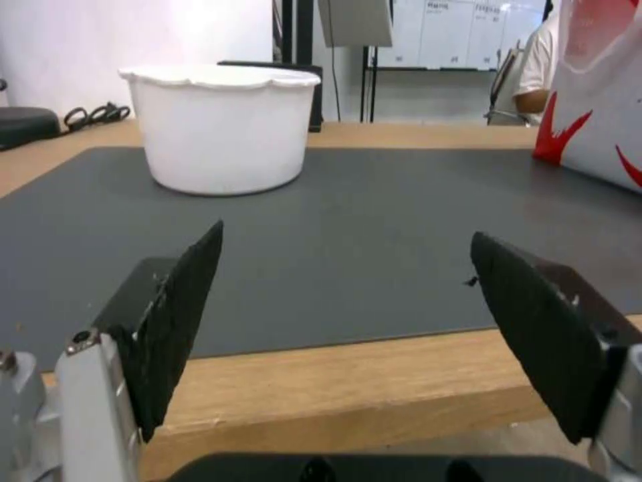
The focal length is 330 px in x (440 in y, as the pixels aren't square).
Tell me the distance from the viewpoint to the surface at (238, 126). Reply in plain English.
Seen from the camera, the surface at (238, 126) lies at a depth of 32.2 centimetres.
The surface at (398, 260) — depth? Reply in plain English.
As far as I can tell, the surface at (398, 260) is 26.0 centimetres from the camera.
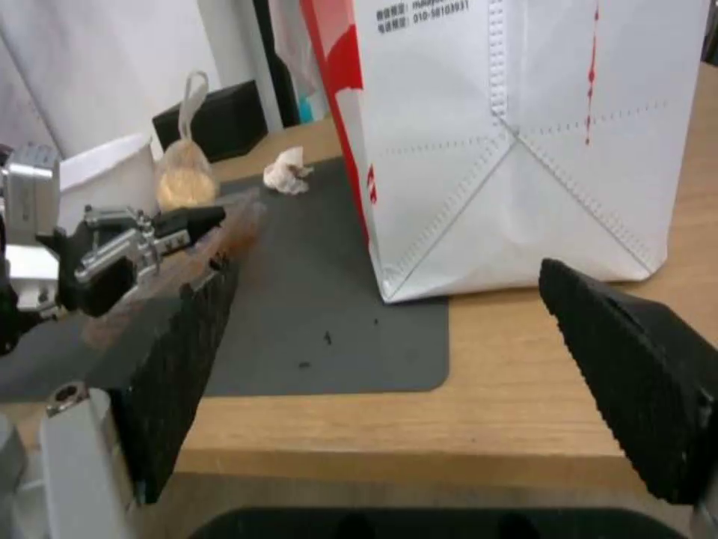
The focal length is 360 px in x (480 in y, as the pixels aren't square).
Tell me the distance from the viewpoint to the surface at (303, 24). Reply in plain English.
Seen from the camera, the surface at (303, 24) lies at a depth of 33.2 centimetres.
The surface at (24, 475) — depth? Reply in plain English.
As far as I can tell, the surface at (24, 475) is 6.3 centimetres from the camera.
